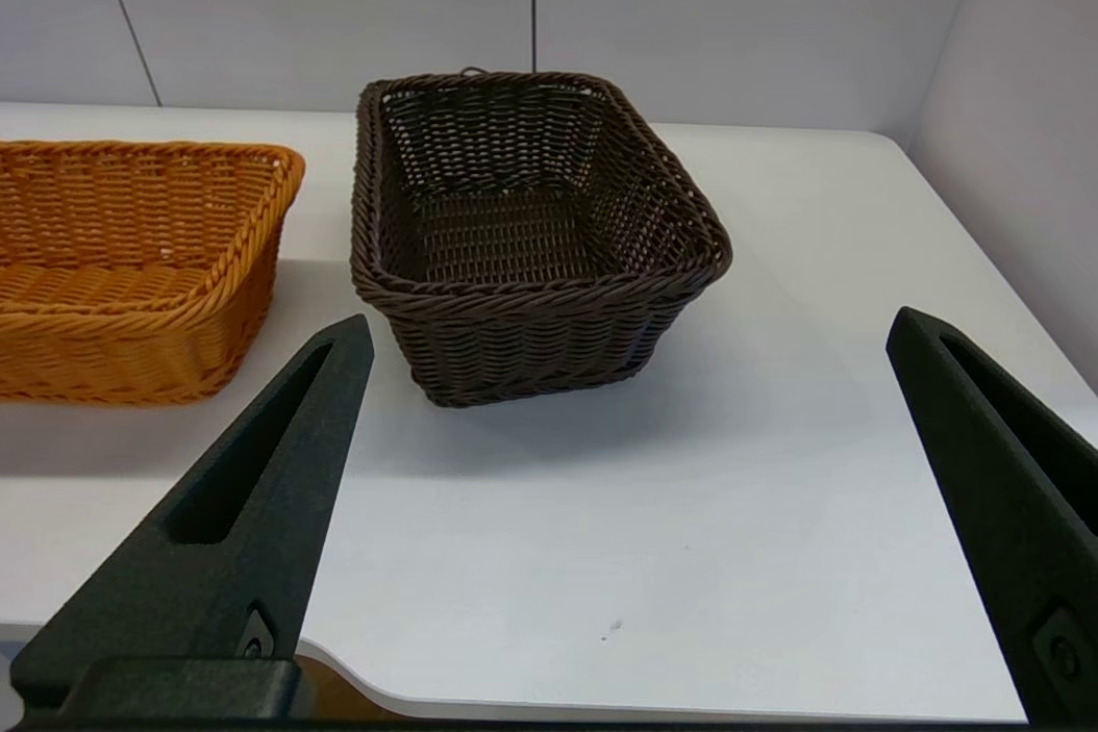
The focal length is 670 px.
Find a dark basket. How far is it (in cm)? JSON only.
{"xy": [525, 227], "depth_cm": 53.8}
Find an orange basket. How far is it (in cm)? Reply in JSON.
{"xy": [86, 263], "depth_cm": 47.7}
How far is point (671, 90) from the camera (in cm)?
69.9
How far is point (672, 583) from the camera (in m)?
0.302
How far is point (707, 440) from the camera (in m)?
0.373
